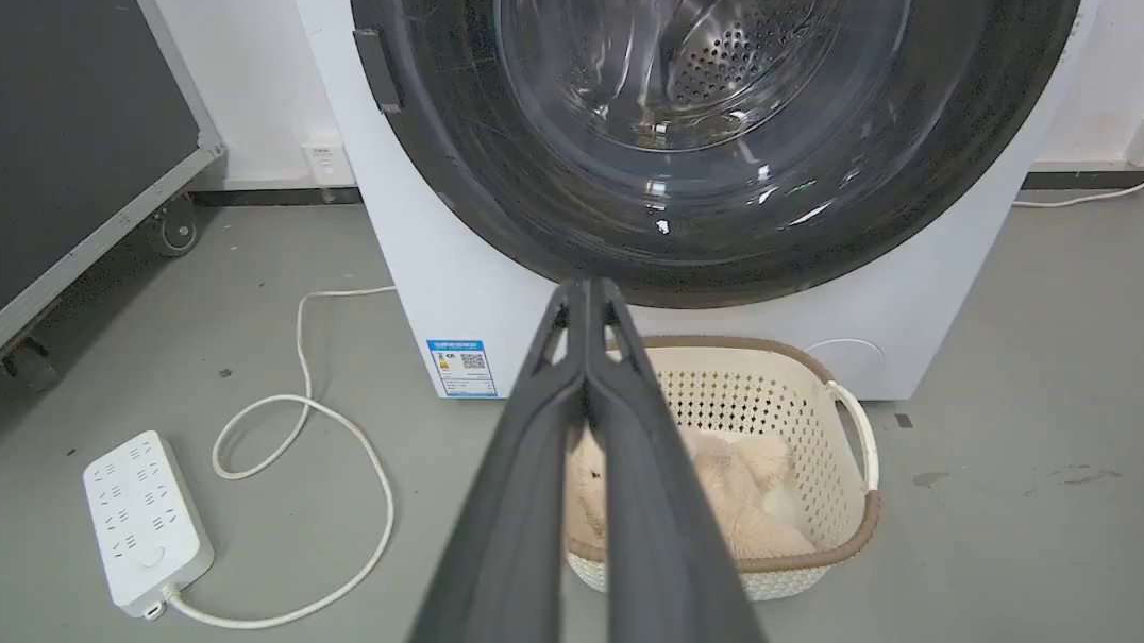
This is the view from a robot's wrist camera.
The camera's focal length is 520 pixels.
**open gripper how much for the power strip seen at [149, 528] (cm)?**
10.9 centimeters or so.

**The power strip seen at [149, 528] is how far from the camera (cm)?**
It's roughly 57.8 centimeters from the lens.

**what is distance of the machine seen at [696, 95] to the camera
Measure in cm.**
About 46.3 centimeters.

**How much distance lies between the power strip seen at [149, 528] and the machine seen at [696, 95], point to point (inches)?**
Around 30.2 inches, point to point.

